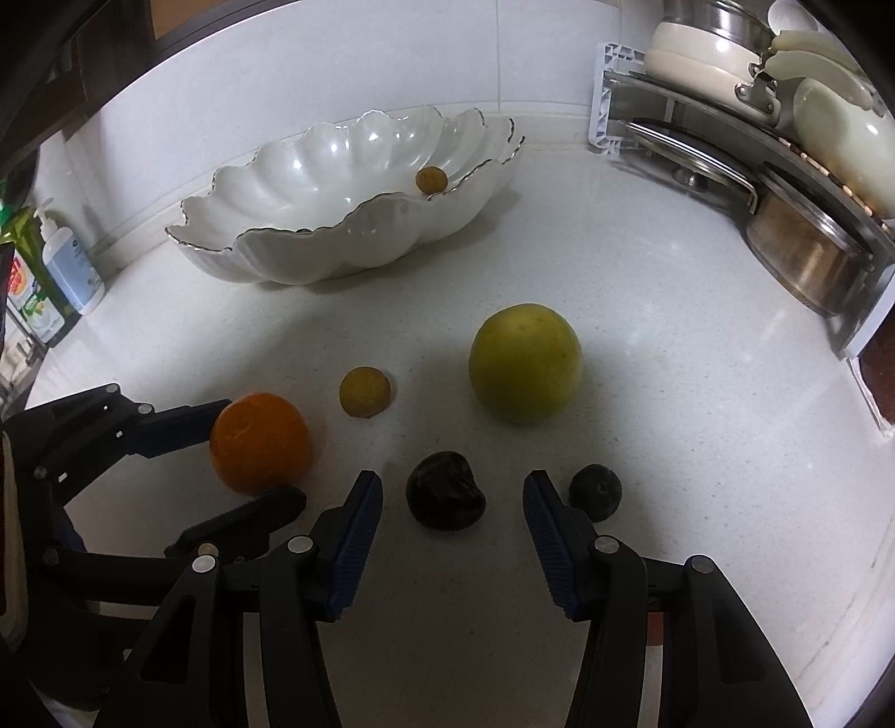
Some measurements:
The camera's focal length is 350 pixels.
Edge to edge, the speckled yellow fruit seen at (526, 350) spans 4.6 centimeters.
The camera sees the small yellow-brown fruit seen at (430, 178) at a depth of 24.8 centimeters.
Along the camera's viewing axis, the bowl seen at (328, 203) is 27.8 centimeters out.
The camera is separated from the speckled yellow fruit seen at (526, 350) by 12.2 centimeters.
